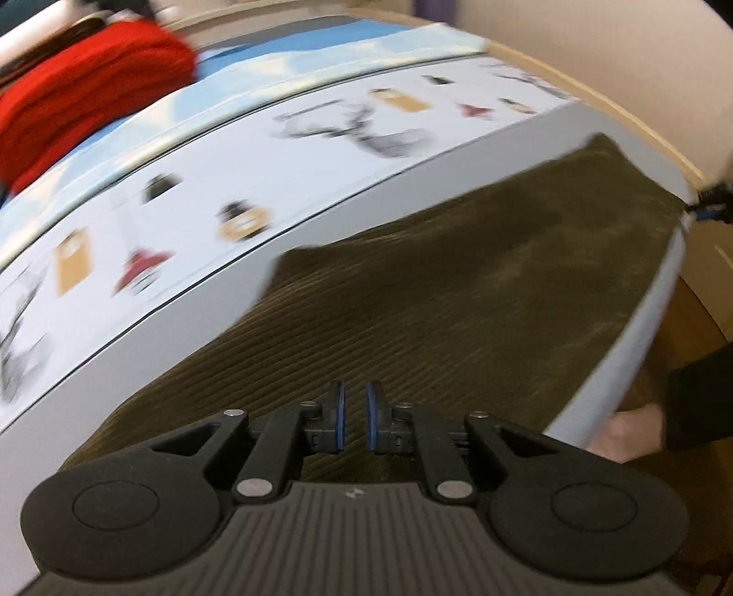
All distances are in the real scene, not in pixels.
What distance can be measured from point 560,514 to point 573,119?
81.9cm

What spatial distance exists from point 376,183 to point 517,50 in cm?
122.8

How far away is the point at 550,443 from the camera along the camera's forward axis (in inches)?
2.84

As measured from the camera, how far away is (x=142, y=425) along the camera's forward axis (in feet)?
0.70

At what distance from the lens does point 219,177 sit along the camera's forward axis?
0.42 meters

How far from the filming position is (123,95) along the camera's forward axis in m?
0.52

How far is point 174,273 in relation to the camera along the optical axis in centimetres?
32.9

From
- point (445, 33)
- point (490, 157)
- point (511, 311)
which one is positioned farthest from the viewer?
point (445, 33)

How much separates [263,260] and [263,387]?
5.74 inches

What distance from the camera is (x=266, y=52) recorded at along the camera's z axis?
2.473 feet

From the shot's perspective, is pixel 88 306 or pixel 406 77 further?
pixel 406 77

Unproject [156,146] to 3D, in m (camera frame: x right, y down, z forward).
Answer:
(-0.358, -0.281, 0.481)

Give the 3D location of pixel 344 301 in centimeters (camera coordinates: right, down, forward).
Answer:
(-1.1, -0.3, 28.0)

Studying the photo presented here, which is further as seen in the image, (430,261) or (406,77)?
(406,77)

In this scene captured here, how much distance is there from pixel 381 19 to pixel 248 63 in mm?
732

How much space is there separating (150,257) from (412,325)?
303 millimetres

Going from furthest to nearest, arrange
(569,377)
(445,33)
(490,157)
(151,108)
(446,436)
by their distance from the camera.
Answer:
(445,33), (151,108), (490,157), (569,377), (446,436)

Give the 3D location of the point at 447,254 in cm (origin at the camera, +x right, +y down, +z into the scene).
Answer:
(8.7, -4.9, 32.1)

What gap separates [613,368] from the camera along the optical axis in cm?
25.5

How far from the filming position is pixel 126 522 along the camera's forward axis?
0.133 ft

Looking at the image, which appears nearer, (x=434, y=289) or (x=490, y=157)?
(x=434, y=289)

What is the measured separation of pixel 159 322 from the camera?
295 millimetres

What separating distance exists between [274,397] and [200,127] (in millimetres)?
525
